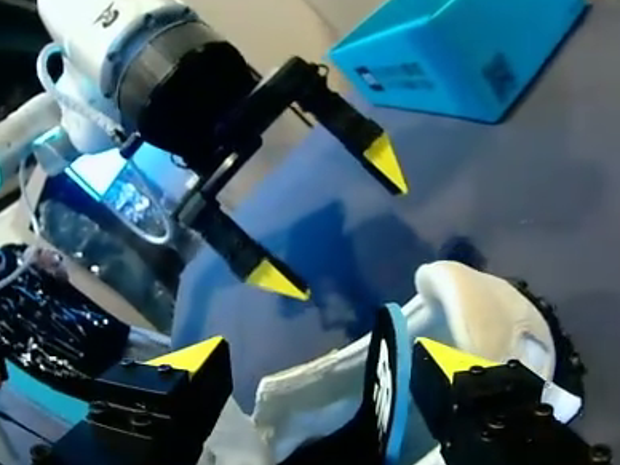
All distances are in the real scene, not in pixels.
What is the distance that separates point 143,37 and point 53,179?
245.9 centimetres

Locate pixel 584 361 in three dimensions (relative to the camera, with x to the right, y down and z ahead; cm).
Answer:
(15.8, 7.8, 13.7)

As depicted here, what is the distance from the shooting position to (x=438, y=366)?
0.088m

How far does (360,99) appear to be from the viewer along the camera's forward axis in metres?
0.717

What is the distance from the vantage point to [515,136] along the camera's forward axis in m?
0.288

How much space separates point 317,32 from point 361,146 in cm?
208.8

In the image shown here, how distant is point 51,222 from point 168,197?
1.030 metres

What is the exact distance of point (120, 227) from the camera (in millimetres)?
2143

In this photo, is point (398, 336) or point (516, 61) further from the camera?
point (516, 61)

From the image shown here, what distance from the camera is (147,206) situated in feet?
6.770

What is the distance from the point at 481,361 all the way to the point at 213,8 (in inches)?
79.36

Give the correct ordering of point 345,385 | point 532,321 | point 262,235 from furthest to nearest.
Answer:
point 262,235
point 345,385
point 532,321

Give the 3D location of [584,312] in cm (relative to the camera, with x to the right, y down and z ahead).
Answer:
(16.9, 5.2, 15.3)

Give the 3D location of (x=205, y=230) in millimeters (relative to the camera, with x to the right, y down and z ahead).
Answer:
(-67, -1, 210)

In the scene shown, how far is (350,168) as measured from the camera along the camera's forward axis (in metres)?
0.529

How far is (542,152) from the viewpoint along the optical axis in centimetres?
25.0

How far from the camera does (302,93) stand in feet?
0.647

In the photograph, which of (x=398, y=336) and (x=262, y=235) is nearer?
(x=398, y=336)

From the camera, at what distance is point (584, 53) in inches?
10.11

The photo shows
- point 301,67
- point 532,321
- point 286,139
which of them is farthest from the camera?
point 286,139

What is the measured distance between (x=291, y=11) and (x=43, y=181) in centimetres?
210.0

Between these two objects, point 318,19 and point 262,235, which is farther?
point 318,19

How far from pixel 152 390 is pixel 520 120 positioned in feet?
1.243
